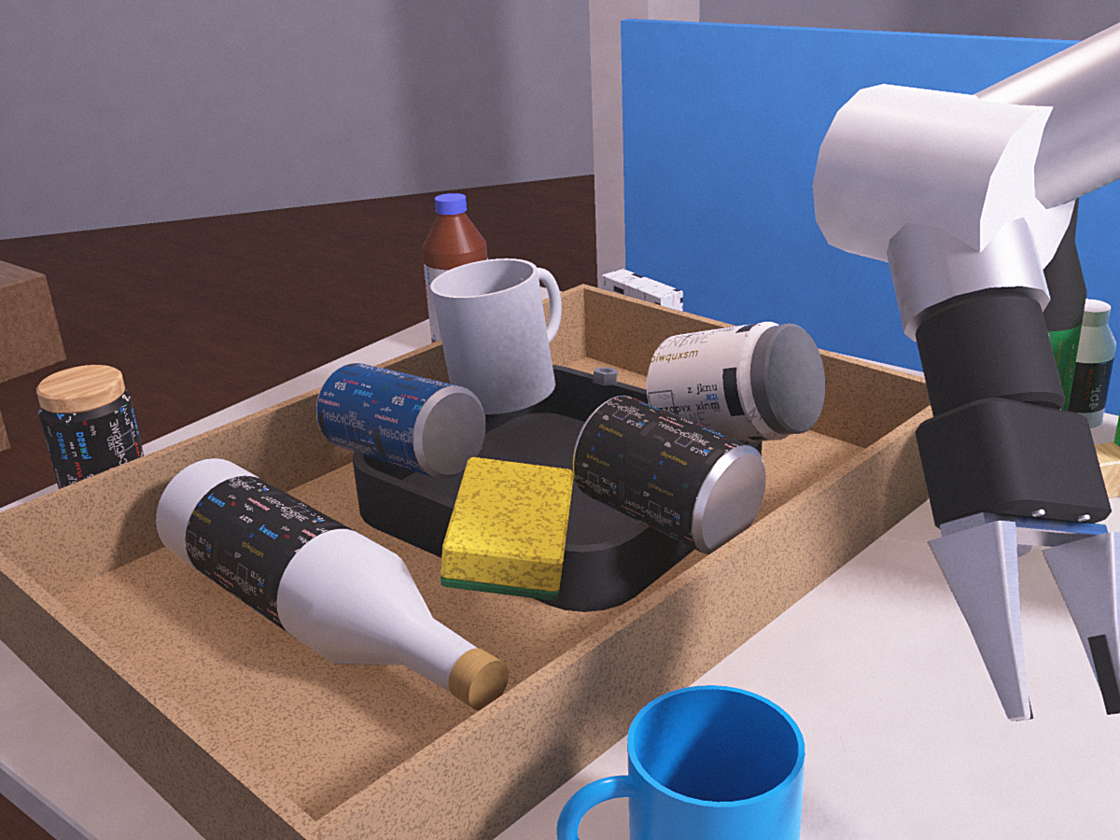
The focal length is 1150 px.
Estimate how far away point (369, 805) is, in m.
0.517
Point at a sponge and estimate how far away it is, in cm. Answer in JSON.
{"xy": [508, 529], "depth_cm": 70.6}
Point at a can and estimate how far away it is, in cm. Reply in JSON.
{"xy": [669, 473], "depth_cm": 71.7}
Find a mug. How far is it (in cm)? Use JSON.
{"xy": [498, 331], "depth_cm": 89.4}
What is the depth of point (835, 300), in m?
1.396
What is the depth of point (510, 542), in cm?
69.4
